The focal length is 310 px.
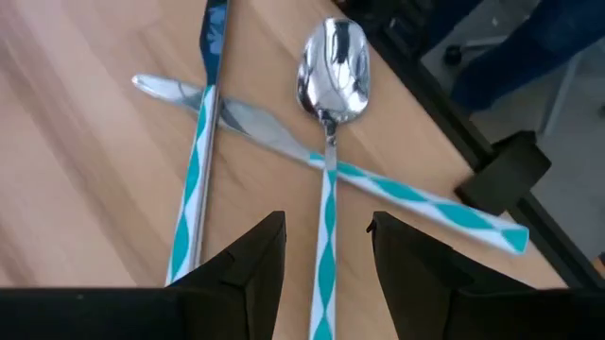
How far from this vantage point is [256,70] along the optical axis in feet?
0.59

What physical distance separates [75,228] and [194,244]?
6.5 cm

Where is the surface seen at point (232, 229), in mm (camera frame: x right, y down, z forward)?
(-38, 30, 162)

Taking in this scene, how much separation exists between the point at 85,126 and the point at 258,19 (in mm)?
117

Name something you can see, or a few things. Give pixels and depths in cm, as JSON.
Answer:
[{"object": "knife", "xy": [318, 163], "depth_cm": 16.8}, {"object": "spoon", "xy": [328, 142], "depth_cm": 16.9}]

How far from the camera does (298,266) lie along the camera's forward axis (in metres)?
0.16

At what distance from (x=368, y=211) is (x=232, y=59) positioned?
0.12 metres

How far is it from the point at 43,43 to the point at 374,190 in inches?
8.15

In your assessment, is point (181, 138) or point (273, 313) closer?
point (273, 313)

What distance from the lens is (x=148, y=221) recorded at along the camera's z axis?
0.16 m

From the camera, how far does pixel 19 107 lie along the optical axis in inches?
6.60

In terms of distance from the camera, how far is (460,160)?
178 millimetres

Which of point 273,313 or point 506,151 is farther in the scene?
point 506,151

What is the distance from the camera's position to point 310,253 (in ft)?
0.53

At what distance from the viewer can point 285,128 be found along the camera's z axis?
0.570ft

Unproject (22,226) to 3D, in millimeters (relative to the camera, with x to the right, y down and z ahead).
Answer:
(-145, 27, 156)

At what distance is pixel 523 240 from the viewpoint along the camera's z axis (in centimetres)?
15.5

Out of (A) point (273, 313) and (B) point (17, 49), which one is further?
(B) point (17, 49)
